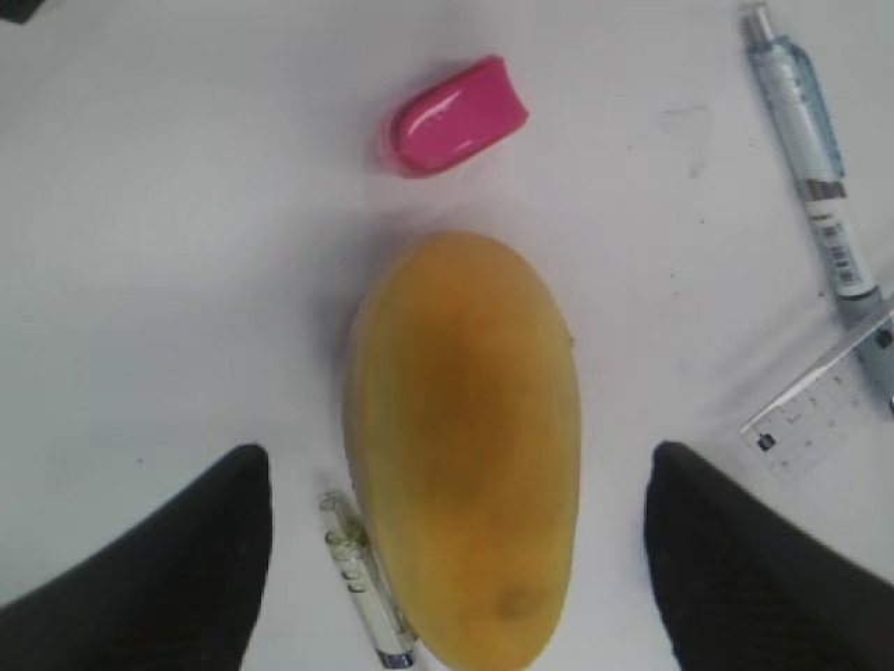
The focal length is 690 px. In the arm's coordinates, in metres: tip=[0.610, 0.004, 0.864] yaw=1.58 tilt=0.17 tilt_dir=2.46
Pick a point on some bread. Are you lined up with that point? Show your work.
Bread: pixel (468, 448)
Where the gripper would land: (443, 421)
Offset right in the picture ≈ 0.005 m
Offset up in the picture ≈ -0.006 m
Picture right, in the arm's axes = (cos(yaw), sin(yaw)) = (cos(1.58), sin(1.58)) = (-0.009, 1.000)
Picture up, in the arm's axes = (-sin(yaw), cos(yaw)) = (-1.000, -0.009)
Move = offset right · picture right + offset up · picture up = 0.005 · (-0.009, 1.000) + (-0.006) · (-1.000, -0.009) = (0.006, 0.005) m
Goal = tip + move = (0.610, 0.004) + (0.006, 0.005) = (0.616, 0.009) m
Length of the move = √(0.006² + 0.005²) = 0.008 m
Lined up (within 0.02 m)? 0.008 < 0.02, so yes
